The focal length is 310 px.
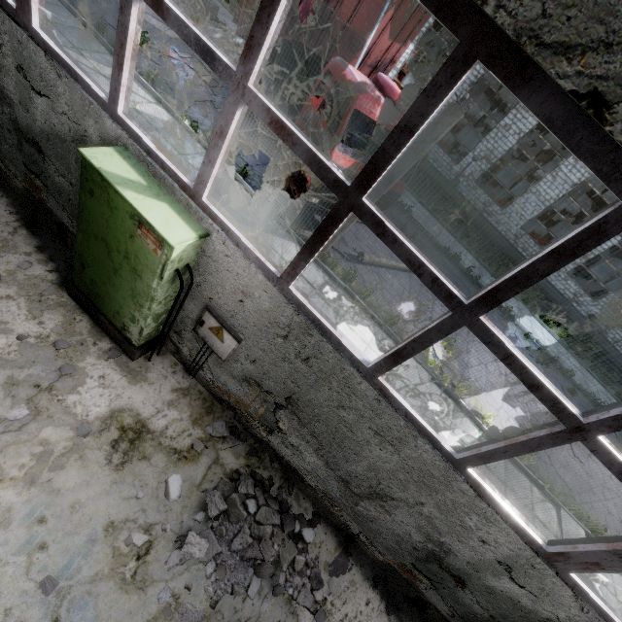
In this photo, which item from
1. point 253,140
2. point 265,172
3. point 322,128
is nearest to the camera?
point 322,128

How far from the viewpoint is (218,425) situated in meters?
4.77

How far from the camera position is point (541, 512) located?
26.8ft

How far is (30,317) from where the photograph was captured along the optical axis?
421cm

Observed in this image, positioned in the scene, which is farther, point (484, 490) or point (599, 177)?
point (484, 490)

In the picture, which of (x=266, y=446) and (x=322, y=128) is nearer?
(x=266, y=446)

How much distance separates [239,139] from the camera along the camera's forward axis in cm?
1031

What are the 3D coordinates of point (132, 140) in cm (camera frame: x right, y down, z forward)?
(-192, -184, 335)

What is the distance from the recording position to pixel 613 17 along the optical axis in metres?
1.49

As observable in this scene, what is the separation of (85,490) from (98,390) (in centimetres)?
119

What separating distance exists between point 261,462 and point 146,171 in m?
4.25

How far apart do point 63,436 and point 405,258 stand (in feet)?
14.3

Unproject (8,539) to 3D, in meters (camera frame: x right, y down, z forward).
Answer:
(-2.99, 2.26, 3.07)

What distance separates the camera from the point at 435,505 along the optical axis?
3623 mm

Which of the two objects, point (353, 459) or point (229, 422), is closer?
point (353, 459)

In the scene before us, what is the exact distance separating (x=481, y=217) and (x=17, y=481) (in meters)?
22.0

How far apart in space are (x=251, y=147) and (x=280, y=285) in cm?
905

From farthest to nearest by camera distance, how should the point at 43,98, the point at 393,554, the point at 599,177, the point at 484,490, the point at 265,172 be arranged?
the point at 265,172, the point at 393,554, the point at 43,98, the point at 484,490, the point at 599,177

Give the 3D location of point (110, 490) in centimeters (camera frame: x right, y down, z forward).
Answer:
(-238, 212, 368)

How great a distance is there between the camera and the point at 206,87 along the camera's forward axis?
11141 mm

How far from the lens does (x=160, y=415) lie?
4.42 meters

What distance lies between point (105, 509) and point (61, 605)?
2.64 ft

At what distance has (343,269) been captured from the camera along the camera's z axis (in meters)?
8.88
